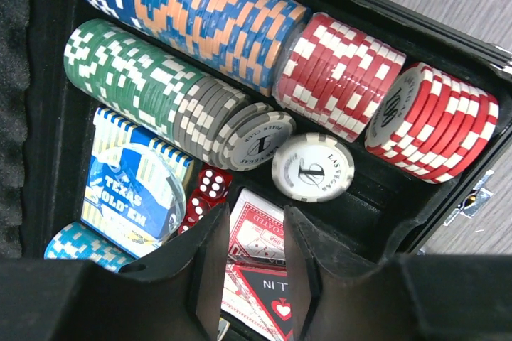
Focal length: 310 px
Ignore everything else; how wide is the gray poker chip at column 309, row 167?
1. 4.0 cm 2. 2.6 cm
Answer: 1. 4.0 cm
